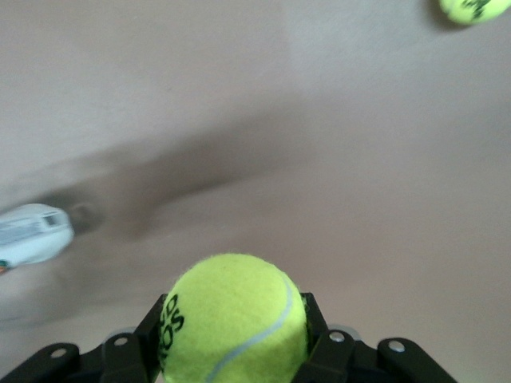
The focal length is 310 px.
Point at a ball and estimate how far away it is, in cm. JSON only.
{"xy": [233, 319], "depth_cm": 10.1}
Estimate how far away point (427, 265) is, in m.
0.426
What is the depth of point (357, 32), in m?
0.338
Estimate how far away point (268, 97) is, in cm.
37.7
